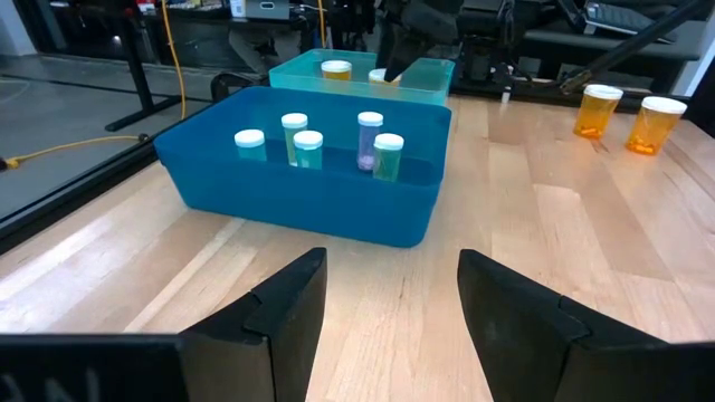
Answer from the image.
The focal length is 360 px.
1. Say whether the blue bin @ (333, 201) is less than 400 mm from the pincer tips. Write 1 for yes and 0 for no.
1
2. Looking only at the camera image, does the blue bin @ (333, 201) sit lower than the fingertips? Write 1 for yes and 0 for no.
0
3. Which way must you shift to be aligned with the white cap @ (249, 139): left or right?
left
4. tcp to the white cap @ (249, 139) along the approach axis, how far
242 mm
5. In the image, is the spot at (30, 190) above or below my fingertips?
above
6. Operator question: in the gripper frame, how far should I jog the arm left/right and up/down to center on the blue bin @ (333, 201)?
left 33 mm; down 44 mm
